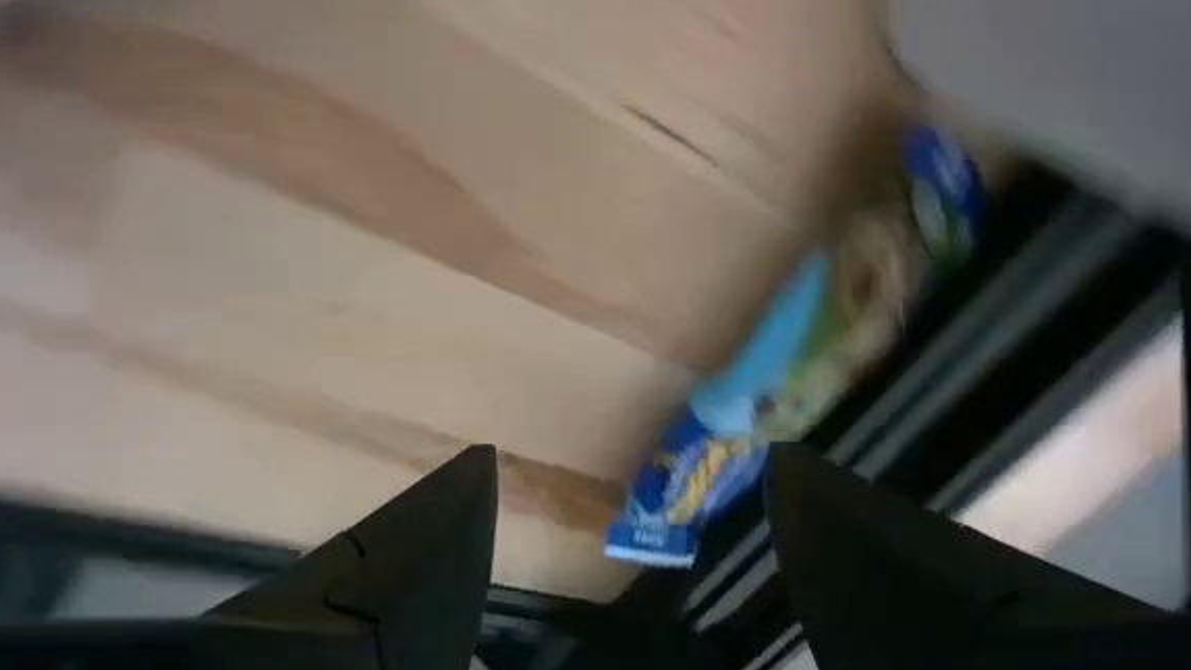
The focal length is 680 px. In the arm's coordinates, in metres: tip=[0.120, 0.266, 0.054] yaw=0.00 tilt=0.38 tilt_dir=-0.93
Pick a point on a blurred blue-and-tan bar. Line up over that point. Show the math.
Blurred blue-and-tan bar: pixel (795, 388)
Going straight down, the gripper lands at: (564, 279)
Error right in the image ≈ 0.064 m
Error up in the image ≈ -0.039 m
Image right, in the arm's axes = (cos(yaw), sin(yaw)) = (cos(0.00), sin(0.00)) = (1.000, 0.000)
Image up, in the arm's axes = (-sin(yaw), cos(yaw)) = (0.000, 1.000)
Move = error right × image right + error up × image up = 0.064 × (1.000, 0.000) + (-0.039) × (0.000, 1.000) = (0.064, -0.039) m
Goal = tip + move = (0.120, 0.266) + (0.064, -0.039) = (0.184, 0.227) m
Distance to move = √(0.064² + (-0.039)²) = 0.075 m
Lined up to begin with (within 0.02 m)? 0.075 ≥ 0.02, so no
